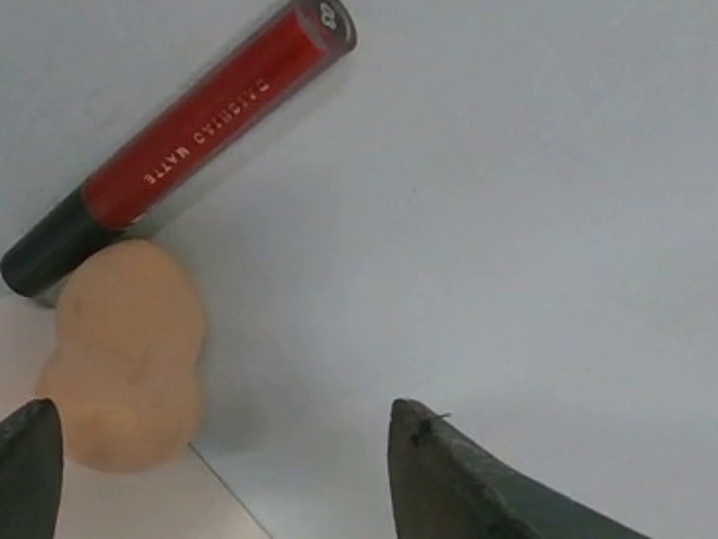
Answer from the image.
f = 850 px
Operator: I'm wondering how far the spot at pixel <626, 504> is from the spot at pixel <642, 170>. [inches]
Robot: approx 3.4 in
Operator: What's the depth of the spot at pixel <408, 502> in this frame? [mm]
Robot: Somewhere near 127 mm.
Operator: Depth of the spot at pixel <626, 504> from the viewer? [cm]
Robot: About 20.1 cm.
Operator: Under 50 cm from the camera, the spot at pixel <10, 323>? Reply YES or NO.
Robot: YES.
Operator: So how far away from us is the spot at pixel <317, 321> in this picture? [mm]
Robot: The camera is 190 mm from the spot at pixel <317, 321>.
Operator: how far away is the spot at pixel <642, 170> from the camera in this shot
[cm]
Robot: Around 15.1 cm.
